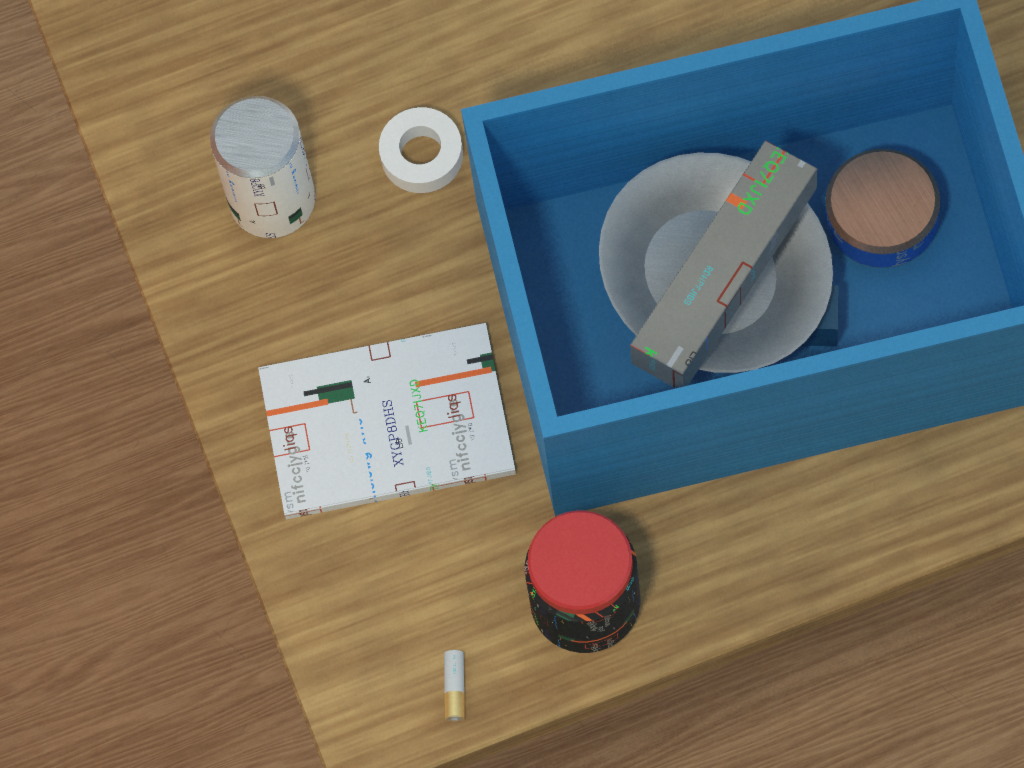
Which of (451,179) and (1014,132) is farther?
(451,179)

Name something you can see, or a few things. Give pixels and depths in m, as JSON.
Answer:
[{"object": "box", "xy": [724, 266], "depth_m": 3.080}, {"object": "can", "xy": [882, 208], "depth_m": 3.173}]

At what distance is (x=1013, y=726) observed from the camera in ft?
12.263

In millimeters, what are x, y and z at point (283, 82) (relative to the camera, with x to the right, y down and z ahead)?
(-175, -231, 3280)

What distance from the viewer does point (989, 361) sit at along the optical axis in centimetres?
304.8

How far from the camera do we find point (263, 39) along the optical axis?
3.294 meters

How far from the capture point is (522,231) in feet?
10.568

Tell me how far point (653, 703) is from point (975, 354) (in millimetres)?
822

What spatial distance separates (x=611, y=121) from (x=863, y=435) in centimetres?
29.5

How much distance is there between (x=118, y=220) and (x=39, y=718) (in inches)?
27.54

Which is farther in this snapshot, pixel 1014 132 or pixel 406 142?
pixel 406 142

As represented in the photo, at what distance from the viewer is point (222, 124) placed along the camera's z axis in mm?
3136

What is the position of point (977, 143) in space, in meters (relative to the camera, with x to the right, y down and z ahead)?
(0.343, -0.177, 3.154)

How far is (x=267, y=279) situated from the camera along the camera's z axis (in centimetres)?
322.2

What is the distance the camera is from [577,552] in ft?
9.923

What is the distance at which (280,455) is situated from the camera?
3.159 meters

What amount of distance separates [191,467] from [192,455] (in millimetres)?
12
